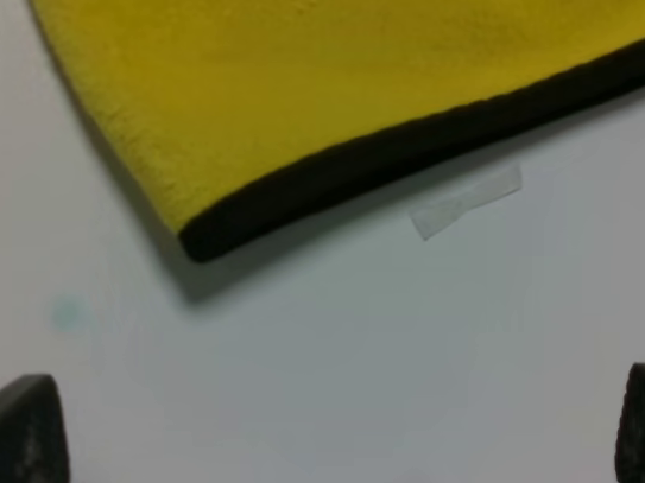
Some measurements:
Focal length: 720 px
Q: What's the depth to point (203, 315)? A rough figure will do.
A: approximately 19cm
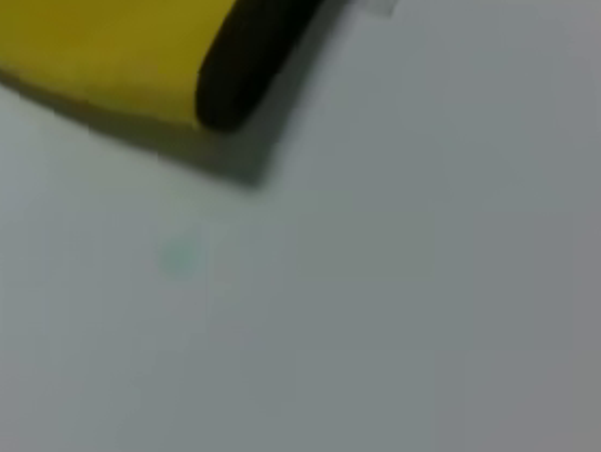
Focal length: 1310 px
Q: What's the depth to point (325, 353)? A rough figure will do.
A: approximately 36cm
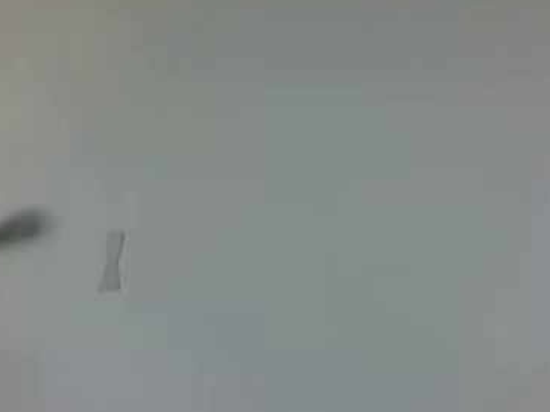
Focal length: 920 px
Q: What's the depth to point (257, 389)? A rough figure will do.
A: approximately 41cm
